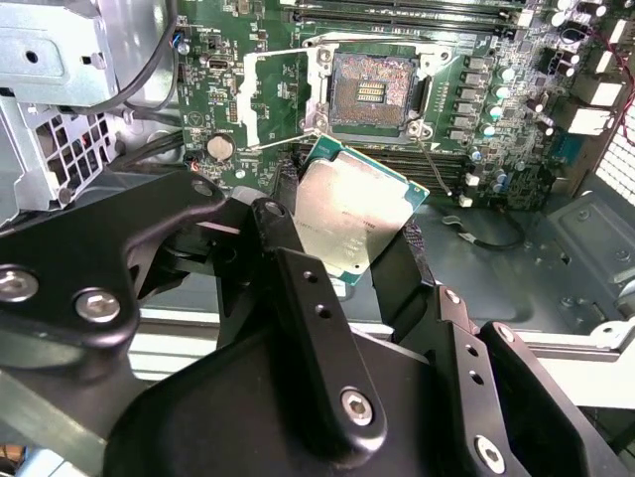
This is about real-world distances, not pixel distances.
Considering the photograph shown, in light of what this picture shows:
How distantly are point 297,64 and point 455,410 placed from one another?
0.258 metres

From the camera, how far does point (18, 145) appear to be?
23.3 cm

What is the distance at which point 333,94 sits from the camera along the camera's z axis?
284 millimetres

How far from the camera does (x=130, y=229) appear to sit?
0.263 feet

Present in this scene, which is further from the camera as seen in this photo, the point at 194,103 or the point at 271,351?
the point at 194,103

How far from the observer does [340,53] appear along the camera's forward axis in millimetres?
269

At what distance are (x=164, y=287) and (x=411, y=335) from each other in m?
0.071

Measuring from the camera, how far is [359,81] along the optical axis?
11.01 inches

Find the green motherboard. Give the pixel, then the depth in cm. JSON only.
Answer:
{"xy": [213, 89], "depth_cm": 28.9}

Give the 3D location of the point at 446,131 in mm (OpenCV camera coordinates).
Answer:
(100, -80, 301)

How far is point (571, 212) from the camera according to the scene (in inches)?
10.87

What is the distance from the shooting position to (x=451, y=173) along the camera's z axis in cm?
32.0

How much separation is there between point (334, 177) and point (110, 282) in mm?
87

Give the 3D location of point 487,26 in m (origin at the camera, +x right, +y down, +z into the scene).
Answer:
(0.113, -0.139, 0.257)

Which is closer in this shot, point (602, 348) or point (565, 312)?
point (602, 348)

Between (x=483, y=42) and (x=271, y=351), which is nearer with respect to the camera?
(x=271, y=351)

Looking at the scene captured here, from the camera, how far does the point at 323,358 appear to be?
6.8 centimetres

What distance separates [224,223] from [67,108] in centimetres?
19.4
